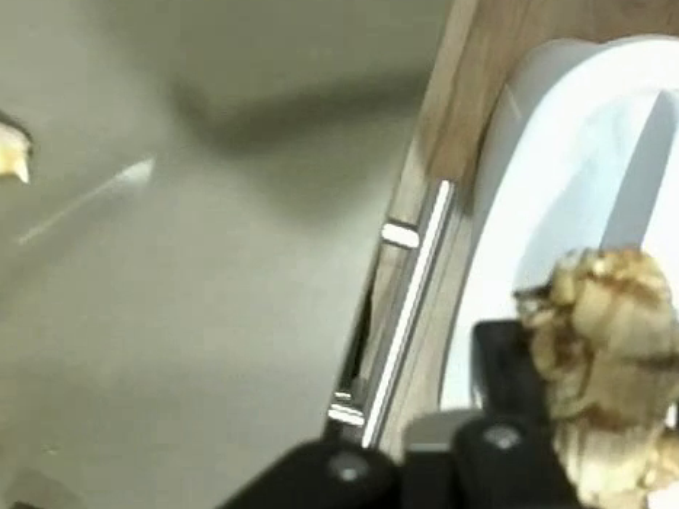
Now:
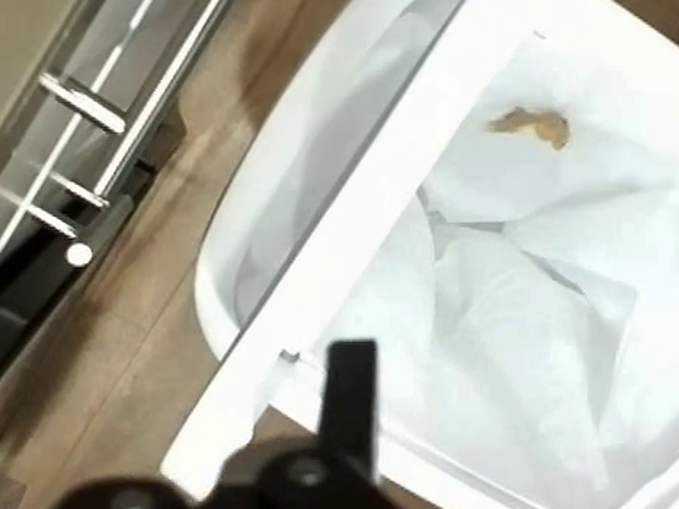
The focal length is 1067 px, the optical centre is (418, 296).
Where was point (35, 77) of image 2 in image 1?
hidden
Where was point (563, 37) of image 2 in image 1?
out of view
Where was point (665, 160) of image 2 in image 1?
out of view
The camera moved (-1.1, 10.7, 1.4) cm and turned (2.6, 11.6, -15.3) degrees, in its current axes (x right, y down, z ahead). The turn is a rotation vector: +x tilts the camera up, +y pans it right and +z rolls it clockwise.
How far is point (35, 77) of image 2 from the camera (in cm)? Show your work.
In image 1: hidden, so can't triangulate
Estimated depth ≈ 26.2 cm
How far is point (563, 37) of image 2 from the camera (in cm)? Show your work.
In image 1: out of view, so can't triangulate
Estimated depth ≈ 61.4 cm
